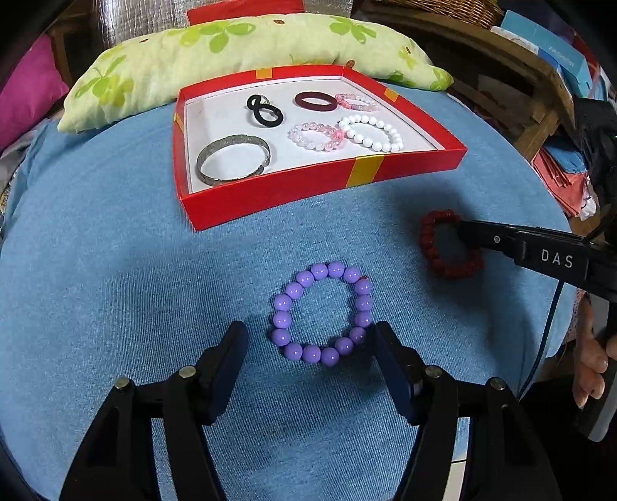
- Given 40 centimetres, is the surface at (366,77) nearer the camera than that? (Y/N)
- Y
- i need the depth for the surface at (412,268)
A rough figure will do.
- 14 centimetres
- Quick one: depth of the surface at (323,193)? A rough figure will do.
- 17 centimetres
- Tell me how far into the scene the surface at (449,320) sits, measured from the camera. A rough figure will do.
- 13 centimetres
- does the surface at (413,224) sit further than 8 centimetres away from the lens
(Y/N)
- Y
